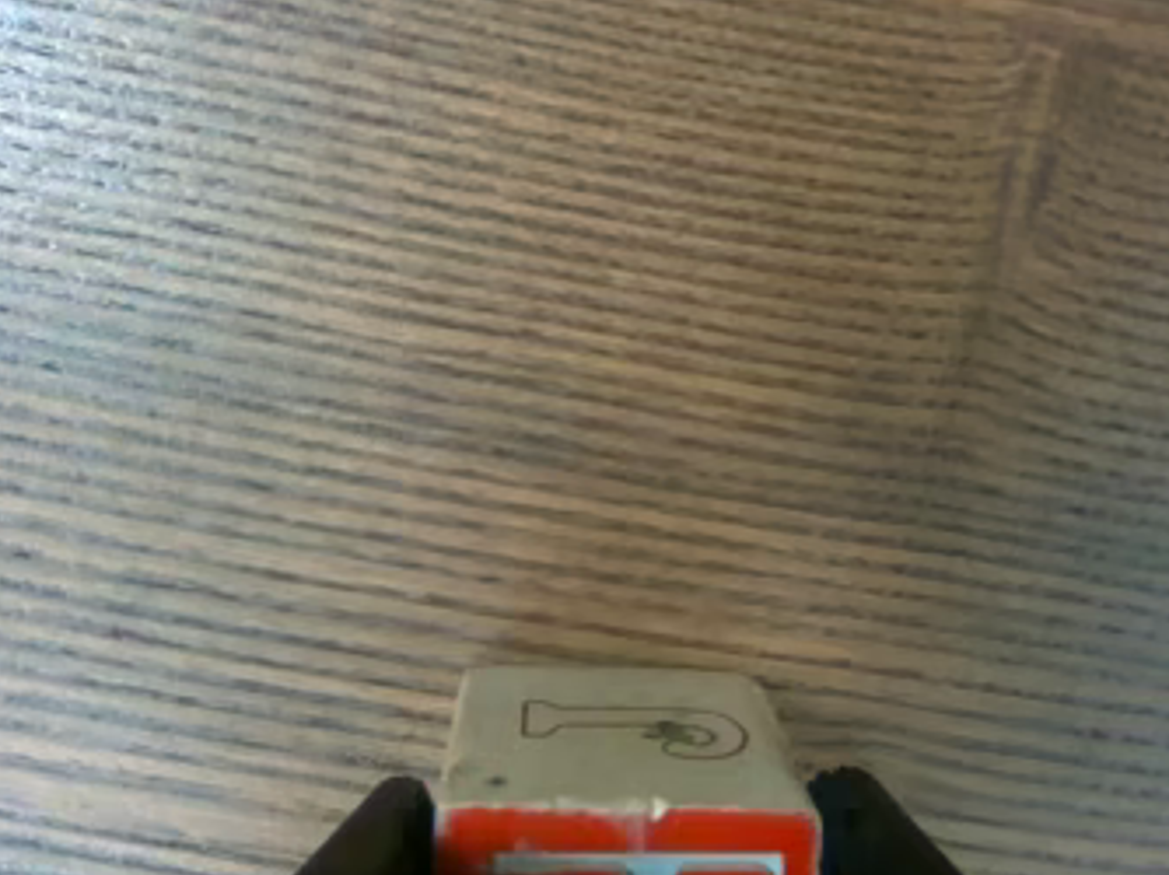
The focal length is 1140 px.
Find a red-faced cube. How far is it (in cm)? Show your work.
Position in the image: (631, 827)
Edges: (439, 864), (817, 864)
Apparent span = 817 - 439 = 378 px
Physical span ~ 2.7 cm
Depth = focal length * physical span / apparent span = 1140 * 2.7 / 378 = 8.1 cm
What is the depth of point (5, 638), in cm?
11.2
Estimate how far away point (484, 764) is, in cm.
8.8
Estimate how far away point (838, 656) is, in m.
0.115
